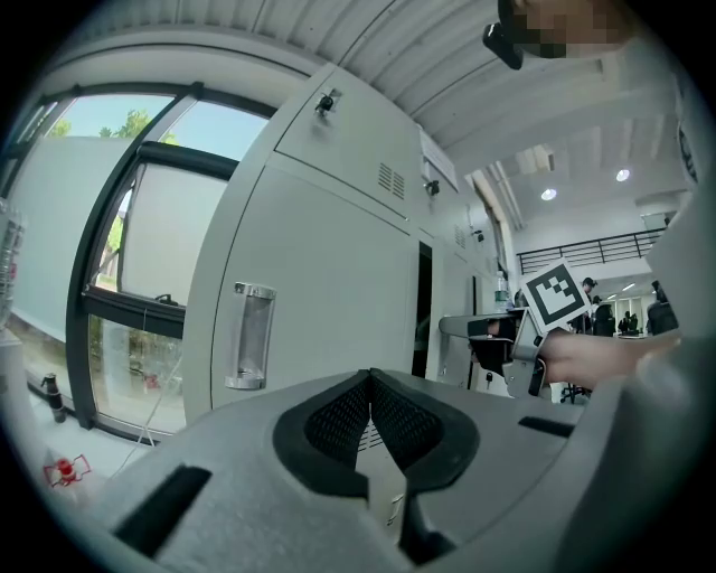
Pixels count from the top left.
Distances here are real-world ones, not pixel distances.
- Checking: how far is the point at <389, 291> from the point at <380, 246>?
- 7.2 cm.
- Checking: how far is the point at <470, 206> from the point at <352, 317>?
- 67.8 cm.
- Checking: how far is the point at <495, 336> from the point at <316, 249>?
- 24.8 cm.
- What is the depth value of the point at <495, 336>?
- 17.5 cm.
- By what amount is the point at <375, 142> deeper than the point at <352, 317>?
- 6.7 cm.
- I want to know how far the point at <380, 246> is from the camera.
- 26.3 cm.
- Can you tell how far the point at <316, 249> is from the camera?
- 20.0 cm.
